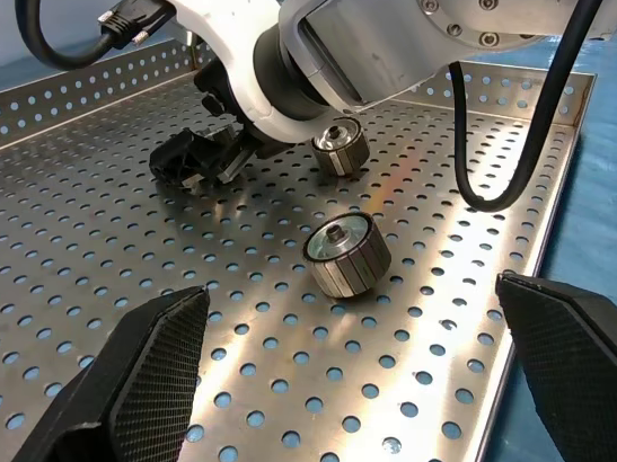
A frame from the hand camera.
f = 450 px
> Which one is closer to the lens, the point at (x=608, y=331) or the point at (x=275, y=18), in this image? Tell me briefly.
The point at (x=608, y=331).
> distance the point at (x=449, y=425) and the point at (x=275, y=18)
Tell me briefly.
21.5cm or so.
> In this image, which is closer: the point at (x=219, y=273) or the point at (x=126, y=213)? Tell me briefly.
The point at (x=219, y=273), by the look of it.
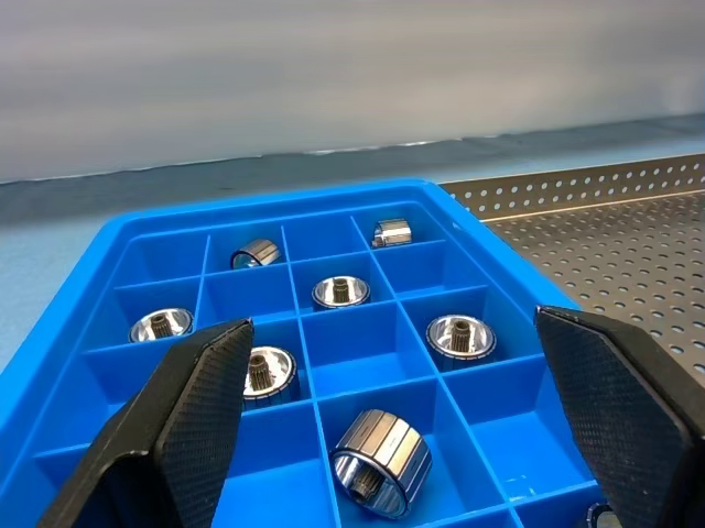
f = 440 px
> Which one is closer to the lens, the point at (x=282, y=328) or the point at (x=548, y=230), in this image? Tell me briefly.
The point at (x=282, y=328).
> distance the point at (x=548, y=230) and the point at (x=636, y=252)
Tell me briefly.
8.4cm or so.
> In this image, which is closer: the point at (x=399, y=400) or the point at (x=636, y=252)? Tell me briefly.
The point at (x=399, y=400), by the look of it.
